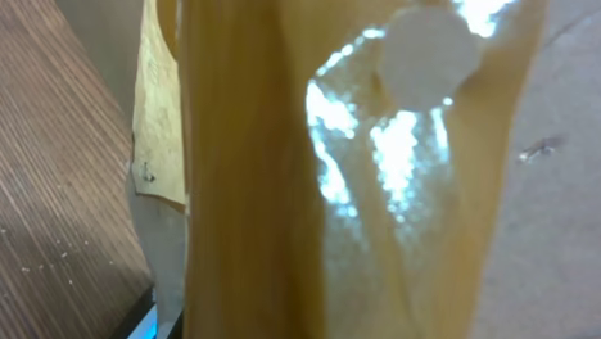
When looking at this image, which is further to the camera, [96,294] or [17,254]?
[96,294]

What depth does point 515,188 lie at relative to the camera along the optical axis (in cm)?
23.4

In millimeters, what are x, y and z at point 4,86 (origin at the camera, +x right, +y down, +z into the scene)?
(-203, -57, 264)

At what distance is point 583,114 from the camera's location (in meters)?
0.215

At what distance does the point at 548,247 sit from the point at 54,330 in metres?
0.265

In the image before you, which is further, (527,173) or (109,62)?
(109,62)

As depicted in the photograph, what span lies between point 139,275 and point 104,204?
0.055 metres

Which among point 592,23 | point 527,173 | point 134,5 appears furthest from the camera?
point 134,5

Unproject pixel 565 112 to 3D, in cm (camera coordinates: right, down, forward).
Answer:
(13.0, -2.8, 21.8)

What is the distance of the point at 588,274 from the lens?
0.742 feet

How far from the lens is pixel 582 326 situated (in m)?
0.232

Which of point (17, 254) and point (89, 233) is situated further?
point (89, 233)

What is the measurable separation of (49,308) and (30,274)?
0.86 inches

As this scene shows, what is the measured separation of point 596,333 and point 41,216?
0.313 m

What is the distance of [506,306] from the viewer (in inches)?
9.66

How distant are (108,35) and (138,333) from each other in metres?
0.268

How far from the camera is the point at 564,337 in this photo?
23.6 cm

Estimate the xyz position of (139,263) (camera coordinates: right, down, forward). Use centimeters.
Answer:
(-10.9, 6.4, 27.0)

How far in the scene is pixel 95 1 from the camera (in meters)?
0.344

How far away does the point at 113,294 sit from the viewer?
9.60 inches

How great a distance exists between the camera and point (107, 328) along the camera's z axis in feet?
0.754

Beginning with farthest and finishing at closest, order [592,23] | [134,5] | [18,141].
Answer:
[134,5]
[18,141]
[592,23]

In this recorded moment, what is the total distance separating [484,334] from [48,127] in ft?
1.016
